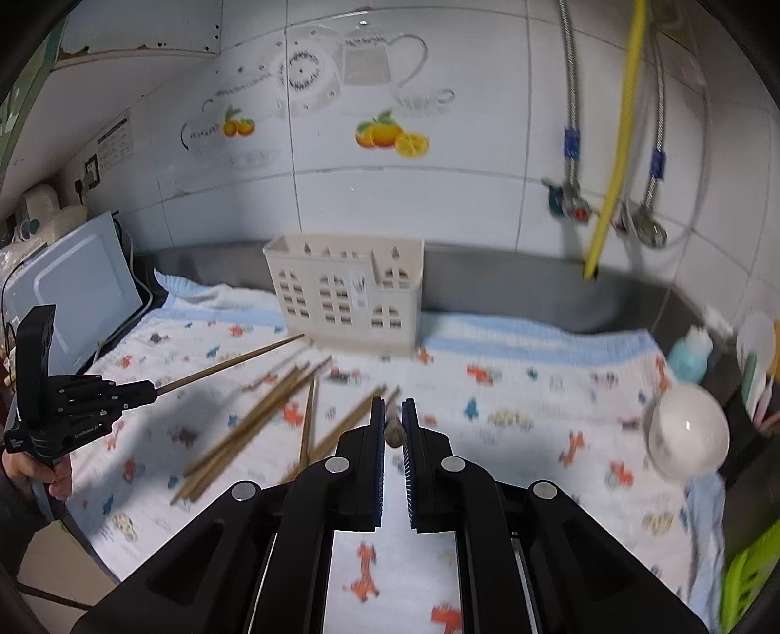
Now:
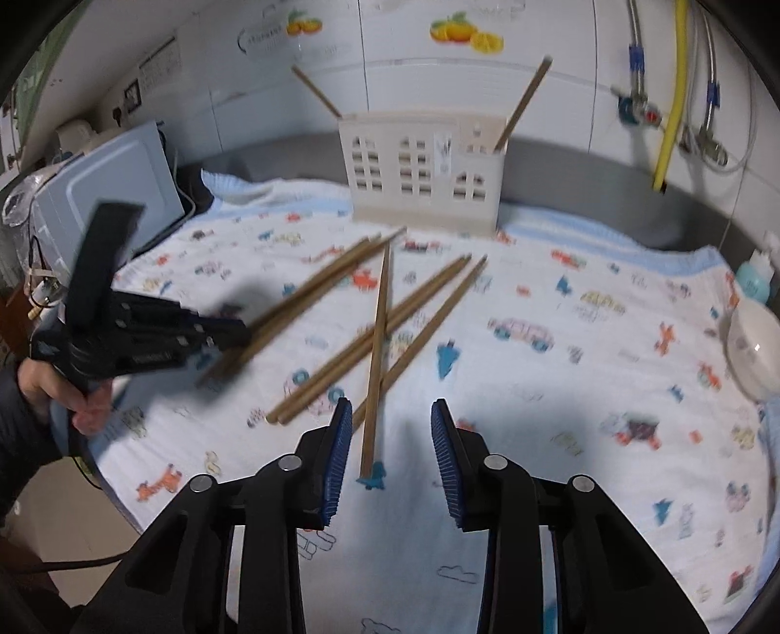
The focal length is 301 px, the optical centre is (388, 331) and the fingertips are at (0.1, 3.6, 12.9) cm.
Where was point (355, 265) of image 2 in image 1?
[286, 399]
